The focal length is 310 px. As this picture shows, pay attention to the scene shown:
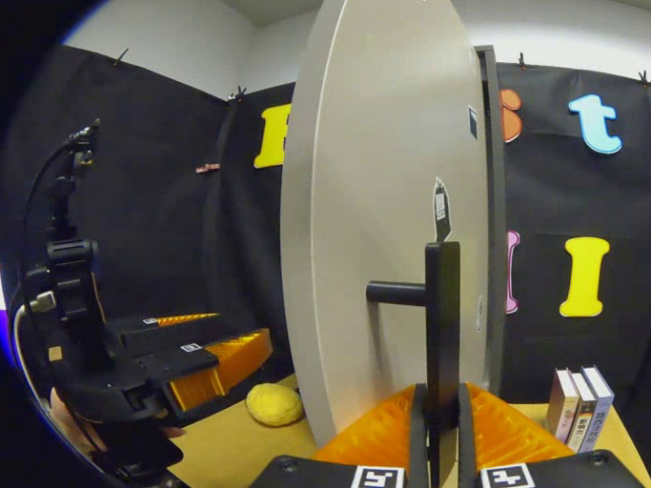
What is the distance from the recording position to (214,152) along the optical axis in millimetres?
1221

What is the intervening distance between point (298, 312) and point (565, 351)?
3.191 ft

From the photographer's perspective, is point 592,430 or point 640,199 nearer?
point 592,430

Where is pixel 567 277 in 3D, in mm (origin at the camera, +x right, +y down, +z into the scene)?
(684, 116, 667)

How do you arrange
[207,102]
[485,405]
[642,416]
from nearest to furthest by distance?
1. [485,405]
2. [642,416]
3. [207,102]

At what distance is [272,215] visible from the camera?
3.492ft

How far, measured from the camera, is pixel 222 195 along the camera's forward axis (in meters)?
1.172

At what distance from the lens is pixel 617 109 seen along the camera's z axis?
0.554 metres

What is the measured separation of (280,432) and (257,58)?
1.836 meters

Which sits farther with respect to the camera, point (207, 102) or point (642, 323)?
point (207, 102)

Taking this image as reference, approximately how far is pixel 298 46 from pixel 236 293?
132.8 cm

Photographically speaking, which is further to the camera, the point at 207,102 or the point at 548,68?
the point at 207,102

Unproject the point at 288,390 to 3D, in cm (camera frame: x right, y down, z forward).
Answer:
(-13.7, 45.1, 77.1)

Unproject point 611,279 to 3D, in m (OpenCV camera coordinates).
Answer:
(0.817, 0.125, 0.592)

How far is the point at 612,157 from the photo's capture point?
580mm

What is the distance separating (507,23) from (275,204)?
1.268 m

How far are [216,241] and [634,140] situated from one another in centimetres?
155.2

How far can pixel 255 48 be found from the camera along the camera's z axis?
1.414 meters

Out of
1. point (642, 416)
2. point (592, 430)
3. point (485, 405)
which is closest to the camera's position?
point (485, 405)

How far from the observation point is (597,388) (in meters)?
0.319

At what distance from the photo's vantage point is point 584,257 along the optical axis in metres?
0.640

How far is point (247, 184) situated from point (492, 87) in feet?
3.114

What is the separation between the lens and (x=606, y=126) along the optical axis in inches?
22.88
